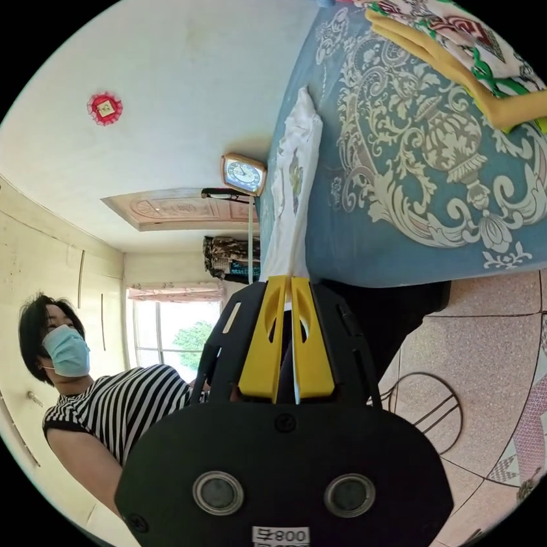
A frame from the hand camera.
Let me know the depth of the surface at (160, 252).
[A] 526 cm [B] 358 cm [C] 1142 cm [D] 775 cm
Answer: [B]
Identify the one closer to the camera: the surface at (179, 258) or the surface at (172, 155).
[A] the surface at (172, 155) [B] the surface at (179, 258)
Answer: [A]
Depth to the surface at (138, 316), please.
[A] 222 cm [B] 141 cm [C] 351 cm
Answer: [C]
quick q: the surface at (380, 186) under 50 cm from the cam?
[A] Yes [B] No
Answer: [A]
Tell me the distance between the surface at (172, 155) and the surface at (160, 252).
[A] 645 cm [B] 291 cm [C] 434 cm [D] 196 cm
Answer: [B]
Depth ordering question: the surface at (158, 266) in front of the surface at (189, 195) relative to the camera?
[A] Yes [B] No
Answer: [B]
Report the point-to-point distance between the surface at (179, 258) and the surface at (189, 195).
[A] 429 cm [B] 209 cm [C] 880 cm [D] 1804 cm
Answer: [B]
